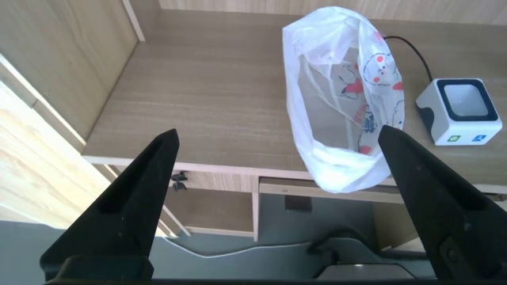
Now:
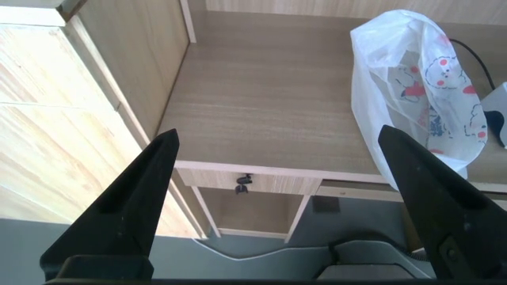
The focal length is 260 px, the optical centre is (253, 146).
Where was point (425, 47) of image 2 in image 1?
[362, 43]
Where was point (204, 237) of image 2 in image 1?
[174, 236]
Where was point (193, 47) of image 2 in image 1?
[142, 45]
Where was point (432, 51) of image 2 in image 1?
[368, 48]
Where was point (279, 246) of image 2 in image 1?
[249, 244]
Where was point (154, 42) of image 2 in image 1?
[84, 40]
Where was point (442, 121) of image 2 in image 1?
[375, 118]
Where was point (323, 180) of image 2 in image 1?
[260, 178]
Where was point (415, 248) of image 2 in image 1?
[384, 246]
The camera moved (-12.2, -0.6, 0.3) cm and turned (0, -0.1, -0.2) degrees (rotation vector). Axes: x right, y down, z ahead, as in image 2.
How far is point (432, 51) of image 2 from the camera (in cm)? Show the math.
In image 1: (368, 48)
Lens distortion: small
Corrected for the turn = (368, 48) rotated by (0, 0.1, 0.2) degrees = (369, 48)
Shift in x = 369 - 432 = -63 px
Pixels from centre = 369 - 253 = 116 px
Depth = (focal length * move right - pixels from centre * move ahead) / shift = (260 * (-12.2) - 116 * 0.3) / (-63) = (-3172 - 34.8) / (-63) = -3206.8 / (-63) = 50.9 cm
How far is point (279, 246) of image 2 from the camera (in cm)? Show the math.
In image 1: (249, 244)
Lens distortion: small
Corrected for the turn = (249, 244) rotated by (0, 0.1, 0.2) degrees = (249, 244)
Shift in x = 249 - 279 = -30 px
Pixels from centre = 249 - 253 = -4 px
Depth = (focal length * move right - pixels from centre * move ahead) / shift = (260 * (-12.2) - (-4) * 0.3) / (-30) = (-3172 - (-1.2)) / (-30) = -3170.8 / (-30) = 105.7 cm
